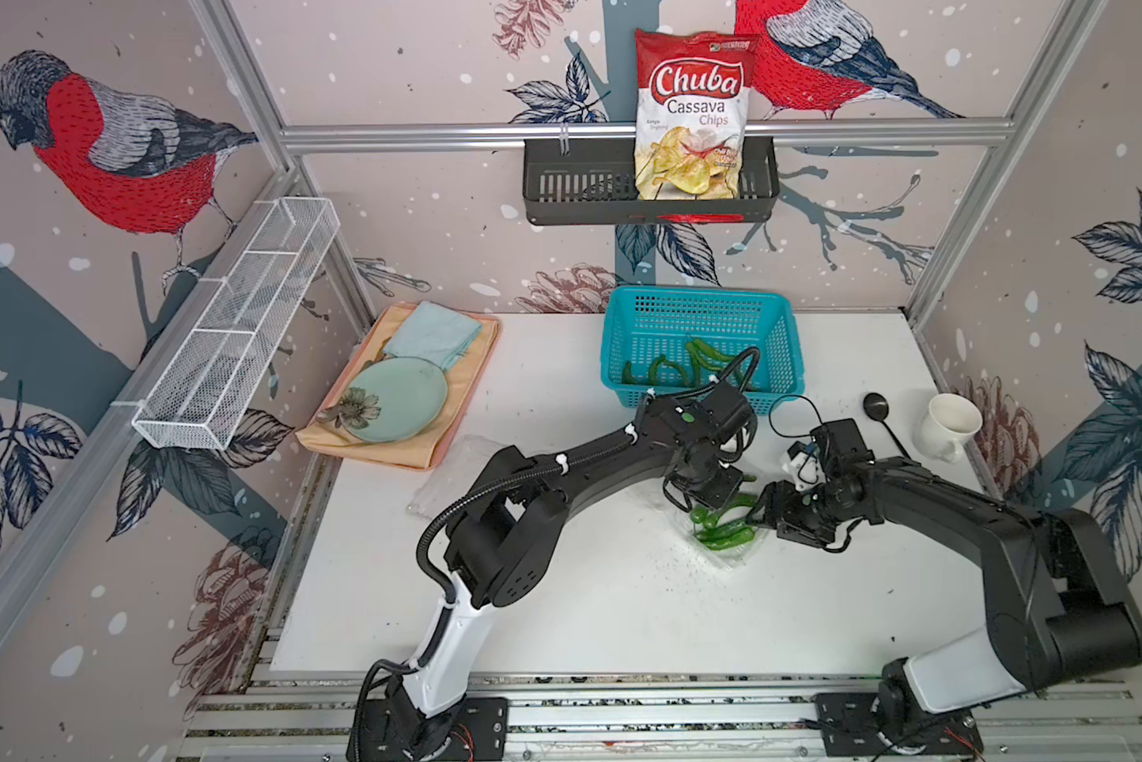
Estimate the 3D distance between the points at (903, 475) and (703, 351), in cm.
56.1
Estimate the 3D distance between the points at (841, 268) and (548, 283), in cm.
61.2
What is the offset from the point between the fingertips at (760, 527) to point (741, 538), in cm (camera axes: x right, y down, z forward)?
-3.4, 1.2, -1.8
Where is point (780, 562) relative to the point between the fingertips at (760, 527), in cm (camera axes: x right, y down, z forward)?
2.7, 5.2, -1.2
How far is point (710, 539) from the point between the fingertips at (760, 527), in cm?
8.2
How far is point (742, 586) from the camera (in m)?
0.870
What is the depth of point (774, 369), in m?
1.086
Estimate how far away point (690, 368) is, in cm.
113.1
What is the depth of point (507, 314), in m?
1.253
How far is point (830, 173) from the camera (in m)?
1.029
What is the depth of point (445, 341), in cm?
116.3
